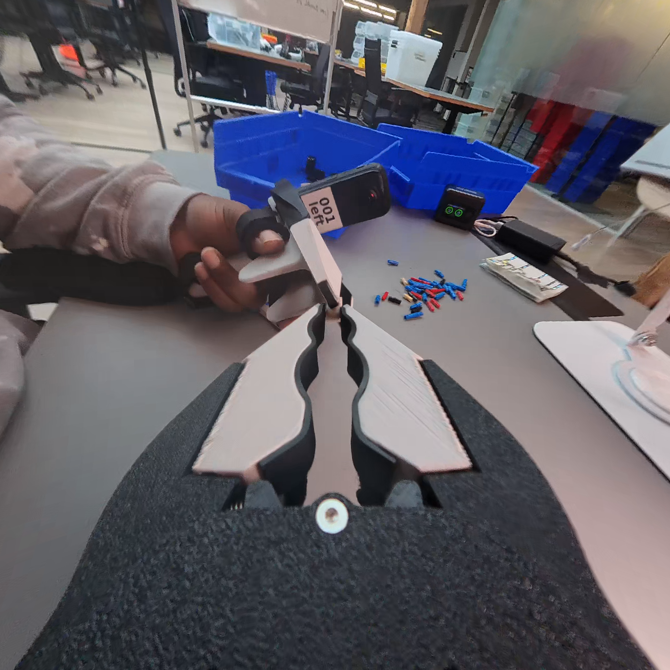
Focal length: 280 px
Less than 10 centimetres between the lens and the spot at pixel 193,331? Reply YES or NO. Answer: NO
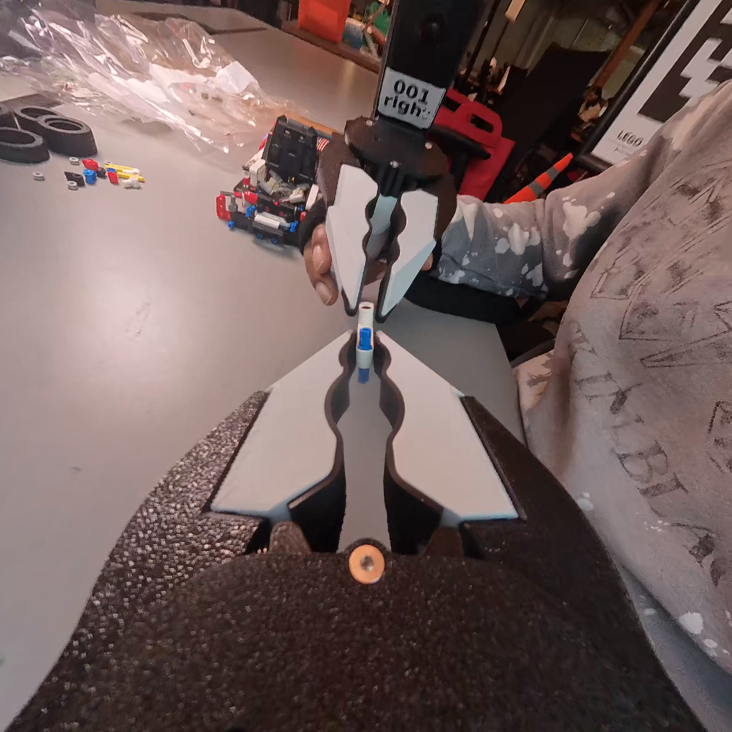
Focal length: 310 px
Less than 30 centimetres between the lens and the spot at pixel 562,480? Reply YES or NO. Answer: YES
